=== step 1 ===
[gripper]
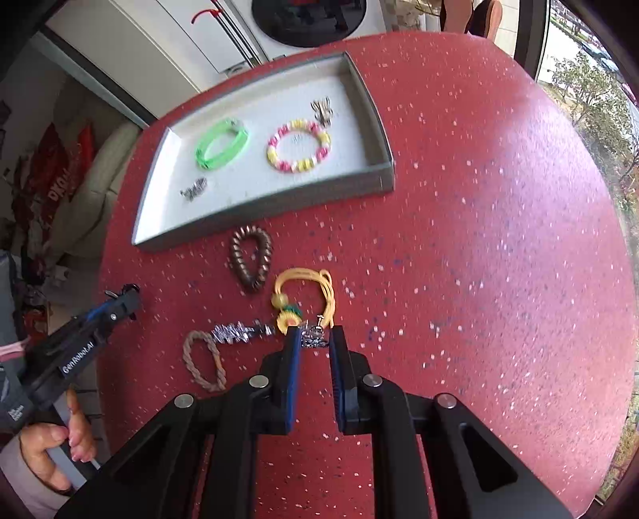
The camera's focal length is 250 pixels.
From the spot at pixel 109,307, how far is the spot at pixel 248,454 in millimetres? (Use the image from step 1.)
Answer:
189 mm
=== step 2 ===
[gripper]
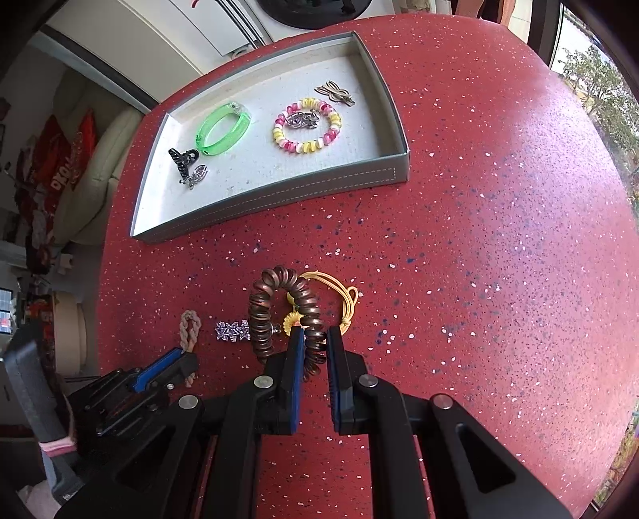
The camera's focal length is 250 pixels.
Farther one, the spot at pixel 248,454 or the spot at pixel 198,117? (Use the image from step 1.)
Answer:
The spot at pixel 198,117
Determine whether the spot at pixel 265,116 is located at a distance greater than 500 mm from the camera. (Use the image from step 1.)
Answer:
Nope
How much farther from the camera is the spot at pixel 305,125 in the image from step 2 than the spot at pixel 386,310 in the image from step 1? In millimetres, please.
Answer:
29 mm
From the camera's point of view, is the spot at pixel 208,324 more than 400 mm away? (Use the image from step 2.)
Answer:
Nope
